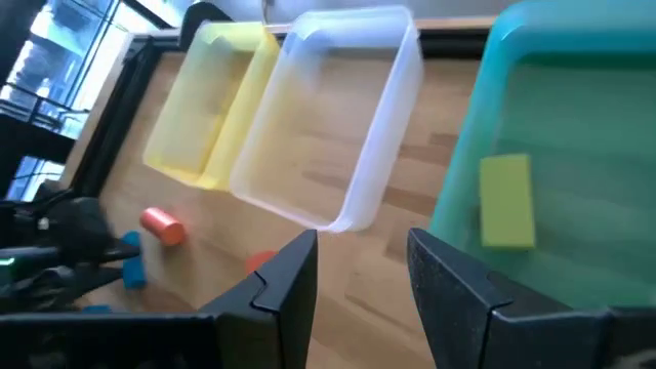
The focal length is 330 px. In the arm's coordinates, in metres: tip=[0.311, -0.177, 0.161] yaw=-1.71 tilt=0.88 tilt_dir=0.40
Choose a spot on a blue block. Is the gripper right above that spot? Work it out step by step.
Blue block: at (133, 264)
Spot straight below the gripper: (471, 281)
Offset right in the picture ≈ -0.413 m
Offset up in the picture ≈ 0.037 m
Picture right, in the arm's axes = (cos(yaw), sin(yaw)) = (cos(-1.71), sin(-1.71)) = (-0.139, -0.990)
Picture up, in the arm's axes = (-sin(yaw), cos(yaw)) = (0.990, -0.139)
Move = offset right × picture right + offset up × picture up = -0.413 × (-0.139, -0.990) + 0.037 × (0.990, -0.139) = (0.094, 0.404) m
Goal = tip + move = (0.311, -0.177) + (0.094, 0.404) = (0.405, 0.227) m
Length of the move = √(0.094² + 0.404²) = 0.415 m
Lined up (within 0.02 m)? 0.415 ≥ 0.02, so no
